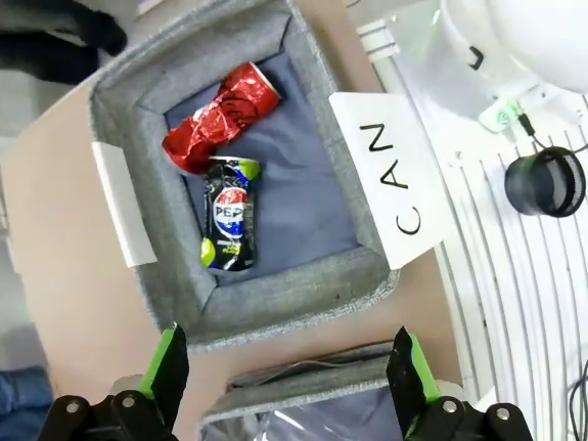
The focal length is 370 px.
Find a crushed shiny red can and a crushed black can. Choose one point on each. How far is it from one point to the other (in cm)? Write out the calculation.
Crushed shiny red can: at (247, 97), depth ≈ 33.3 cm
Crushed black can: at (232, 178), depth ≈ 34.3 cm
Offset in the image plane ≈ 7.9 cm
Depth offset = 34.3 − 33.3 = 1.0 cm
Distance = √(offset in the image plane² + depth offset²) = √(7.9² + 1.0²) = 8.0 cm
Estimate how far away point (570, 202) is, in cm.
31.9
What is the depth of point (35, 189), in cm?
50.8
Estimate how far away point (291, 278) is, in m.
0.366
